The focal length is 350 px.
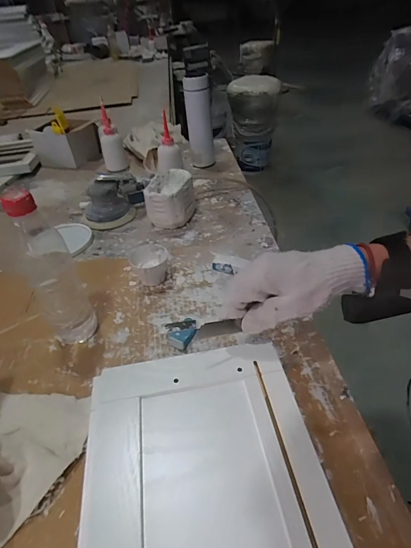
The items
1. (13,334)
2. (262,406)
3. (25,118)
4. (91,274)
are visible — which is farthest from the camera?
(25,118)

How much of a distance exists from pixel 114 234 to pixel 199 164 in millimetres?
361

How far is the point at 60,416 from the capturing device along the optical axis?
0.41 meters

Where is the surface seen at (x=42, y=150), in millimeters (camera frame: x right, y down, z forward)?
(-472, -358, 1009)

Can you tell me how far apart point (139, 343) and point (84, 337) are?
8.3 centimetres

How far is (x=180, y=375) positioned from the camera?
1.127ft

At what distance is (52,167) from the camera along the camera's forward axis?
3.384ft

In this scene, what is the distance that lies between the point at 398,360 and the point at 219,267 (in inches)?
44.35

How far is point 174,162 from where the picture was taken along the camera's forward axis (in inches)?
34.26

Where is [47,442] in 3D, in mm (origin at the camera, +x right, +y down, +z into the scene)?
(-173, 185, 383)

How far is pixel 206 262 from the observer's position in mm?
617

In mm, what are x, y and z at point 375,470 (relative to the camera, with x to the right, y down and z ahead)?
(168, 195, 345)

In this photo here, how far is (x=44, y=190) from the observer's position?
35.77 inches

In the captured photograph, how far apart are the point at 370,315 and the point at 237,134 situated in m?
2.50

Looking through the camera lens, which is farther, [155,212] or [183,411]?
[155,212]

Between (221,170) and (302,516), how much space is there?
840 millimetres

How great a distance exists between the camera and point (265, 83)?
245.5cm

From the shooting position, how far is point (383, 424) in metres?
1.24

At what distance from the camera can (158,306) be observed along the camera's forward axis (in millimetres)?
544

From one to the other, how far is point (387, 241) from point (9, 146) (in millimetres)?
1206

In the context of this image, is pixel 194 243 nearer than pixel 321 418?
No

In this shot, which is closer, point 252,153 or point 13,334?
point 13,334

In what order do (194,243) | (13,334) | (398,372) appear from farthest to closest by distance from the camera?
(398,372) → (194,243) → (13,334)
